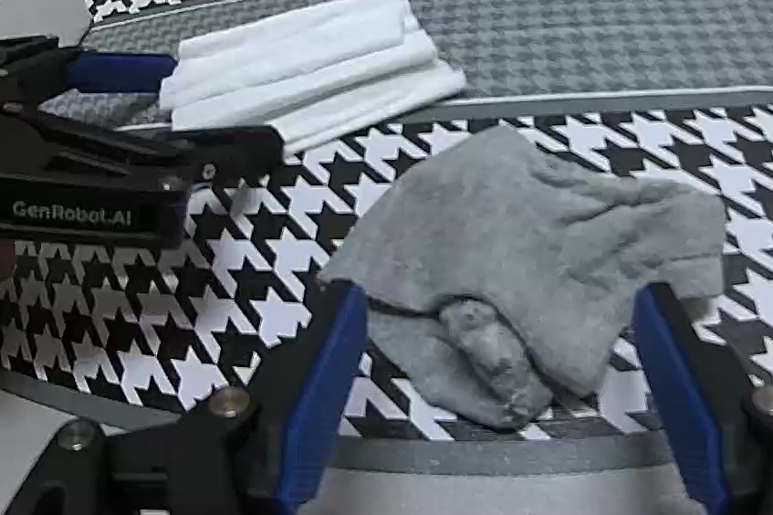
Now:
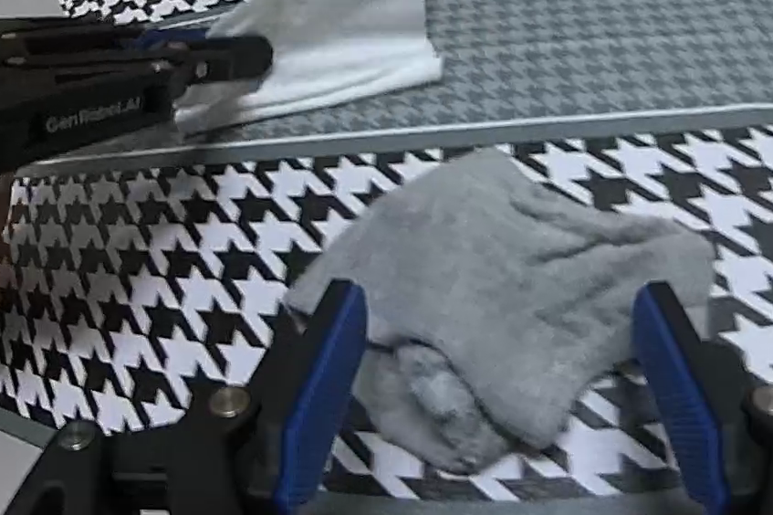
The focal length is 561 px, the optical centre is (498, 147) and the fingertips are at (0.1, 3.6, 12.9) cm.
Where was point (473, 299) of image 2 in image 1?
[514, 257]
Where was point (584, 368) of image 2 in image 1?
[614, 320]
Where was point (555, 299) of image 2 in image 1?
[583, 257]
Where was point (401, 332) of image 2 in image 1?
[448, 292]
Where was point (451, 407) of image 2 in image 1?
[504, 357]
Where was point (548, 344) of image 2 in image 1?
[580, 300]
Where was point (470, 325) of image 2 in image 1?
[514, 280]
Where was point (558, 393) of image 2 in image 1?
[595, 342]
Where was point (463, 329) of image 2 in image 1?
[509, 283]
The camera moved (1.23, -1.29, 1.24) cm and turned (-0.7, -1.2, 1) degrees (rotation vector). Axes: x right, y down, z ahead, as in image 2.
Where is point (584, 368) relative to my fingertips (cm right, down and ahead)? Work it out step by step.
In image 1: (614, 320)
Lens distortion: too large to triangulate
Estimated depth ≈ 13.0 cm
Right of the camera ≈ 2.1 cm
Down from the camera ≈ 5.5 cm
From the fingertips = (right, down, depth) - fingertips = (2.1, 5.5, 13.0) - (0.1, 3.6, 12.9) = (2.0, 1.9, 0.1) cm
Would closing now pinch that exact spot? maybe
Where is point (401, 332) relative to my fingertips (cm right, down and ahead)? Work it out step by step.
In image 1: (448, 292)
Lens distortion: too large to triangulate
Estimated depth ≈ 13.4 cm
Right of the camera ≈ -2.4 cm
Down from the camera ≈ 4.7 cm
From the fingertips = (right, down, depth) - fingertips = (-2.4, 4.7, 13.4) - (0.1, 3.6, 12.9) = (-2.5, 1.1, 0.5) cm
Would closing now pinch that exact spot? maybe
